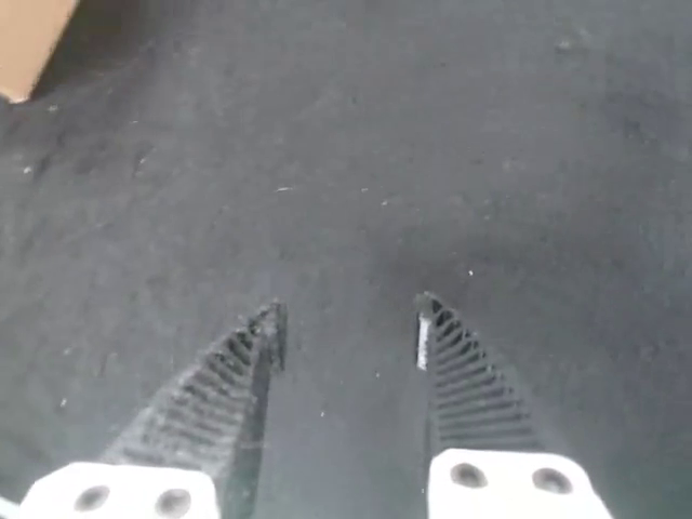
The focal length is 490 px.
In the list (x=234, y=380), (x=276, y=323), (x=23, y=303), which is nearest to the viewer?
(x=234, y=380)

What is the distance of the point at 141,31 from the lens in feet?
0.572

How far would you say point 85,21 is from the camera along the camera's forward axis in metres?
0.174

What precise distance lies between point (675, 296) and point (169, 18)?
20.7 cm

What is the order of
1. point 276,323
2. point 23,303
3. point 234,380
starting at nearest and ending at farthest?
point 234,380
point 276,323
point 23,303

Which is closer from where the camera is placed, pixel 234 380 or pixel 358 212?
pixel 234 380

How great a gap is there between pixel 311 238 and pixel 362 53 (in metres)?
0.069

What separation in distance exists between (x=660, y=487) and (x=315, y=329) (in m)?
0.138

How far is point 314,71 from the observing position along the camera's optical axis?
0.176 m

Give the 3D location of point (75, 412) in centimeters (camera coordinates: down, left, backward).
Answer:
(5.6, 9.3, -17.4)

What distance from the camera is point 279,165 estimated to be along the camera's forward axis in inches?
6.90

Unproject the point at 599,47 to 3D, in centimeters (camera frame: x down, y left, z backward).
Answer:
(-7.5, -9.4, -17.8)

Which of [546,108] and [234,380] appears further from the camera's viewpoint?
[546,108]

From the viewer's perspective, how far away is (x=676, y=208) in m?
0.178

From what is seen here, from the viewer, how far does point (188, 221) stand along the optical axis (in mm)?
175

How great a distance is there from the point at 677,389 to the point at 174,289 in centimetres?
18.5

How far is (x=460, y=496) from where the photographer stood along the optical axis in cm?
7.3

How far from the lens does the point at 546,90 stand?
0.582ft

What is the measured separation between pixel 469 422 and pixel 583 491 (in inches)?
0.85

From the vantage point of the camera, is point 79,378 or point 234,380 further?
point 79,378

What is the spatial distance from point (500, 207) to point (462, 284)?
31 mm

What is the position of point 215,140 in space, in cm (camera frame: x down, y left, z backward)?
(-4.1, 4.4, -17.5)

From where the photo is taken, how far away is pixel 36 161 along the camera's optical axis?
0.569 ft
